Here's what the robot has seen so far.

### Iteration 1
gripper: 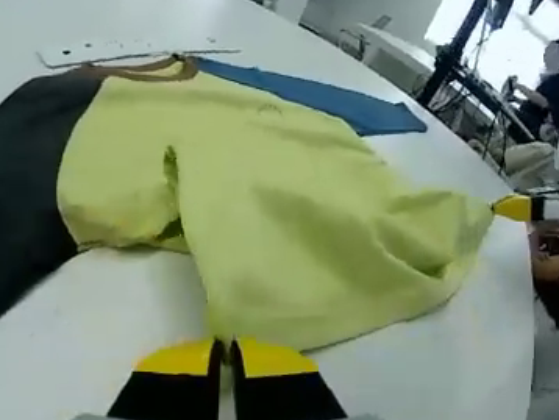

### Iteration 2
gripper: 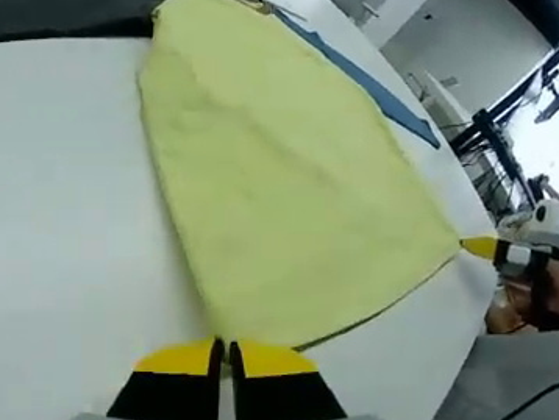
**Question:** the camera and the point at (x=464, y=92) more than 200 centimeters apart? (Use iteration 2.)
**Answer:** Yes

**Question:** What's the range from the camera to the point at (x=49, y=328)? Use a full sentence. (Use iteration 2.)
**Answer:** Measured from the camera, the point at (x=49, y=328) is 9.3 centimeters away.

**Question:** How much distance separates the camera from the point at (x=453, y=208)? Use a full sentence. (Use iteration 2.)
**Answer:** The point at (x=453, y=208) has a depth from the camera of 48.8 centimeters.

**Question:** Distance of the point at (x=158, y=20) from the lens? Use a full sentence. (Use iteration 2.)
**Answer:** The point at (x=158, y=20) is at a depth of 22.3 centimeters.

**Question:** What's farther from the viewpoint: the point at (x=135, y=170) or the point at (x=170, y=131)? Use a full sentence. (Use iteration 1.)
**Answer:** Of the point at (x=135, y=170) and the point at (x=170, y=131), the one farther from the camera is the point at (x=170, y=131).

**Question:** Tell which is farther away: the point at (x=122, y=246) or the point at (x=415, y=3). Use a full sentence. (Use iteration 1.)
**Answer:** Of the point at (x=122, y=246) and the point at (x=415, y=3), the one with the larger depth is the point at (x=415, y=3).

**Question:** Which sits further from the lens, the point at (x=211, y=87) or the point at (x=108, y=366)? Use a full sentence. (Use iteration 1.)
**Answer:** Between the point at (x=108, y=366) and the point at (x=211, y=87), the object deeper in the scene is the point at (x=211, y=87).

